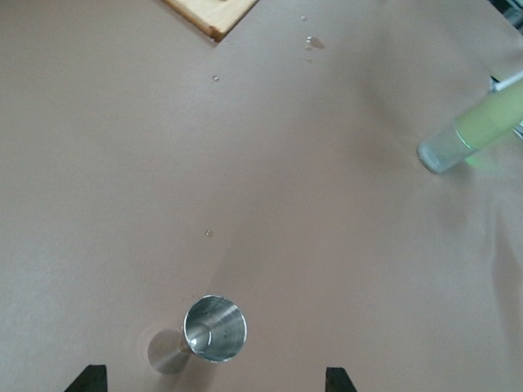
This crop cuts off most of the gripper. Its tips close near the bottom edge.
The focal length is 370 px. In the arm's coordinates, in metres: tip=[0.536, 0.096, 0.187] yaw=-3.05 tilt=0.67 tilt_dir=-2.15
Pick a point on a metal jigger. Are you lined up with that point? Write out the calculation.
Metal jigger: at (222, 315)
Where the gripper would land, going straight down: (132, 388)
Offset right in the picture ~ 0.046 m
Offset up in the picture ~ 0.049 m
Picture right, in the arm's axes = (cos(yaw), sin(yaw)) = (cos(-3.05), sin(-3.05)) = (-0.996, -0.091)
Picture up, in the arm's axes = (-sin(yaw), cos(yaw)) = (0.091, -0.996)
Move = offset right * picture right + offset up * picture up = 0.046 * (-0.996, -0.091) + 0.049 * (0.091, -0.996) = (-0.041, -0.053) m
Target = tip + move = (0.536, 0.096) + (-0.041, -0.053) = (0.495, 0.043) m
Length of the move = sqrt((-0.041)**2 + (-0.053)**2) = 0.067 m
Lined up (within 0.02 m)? 0.067 >= 0.02, so no
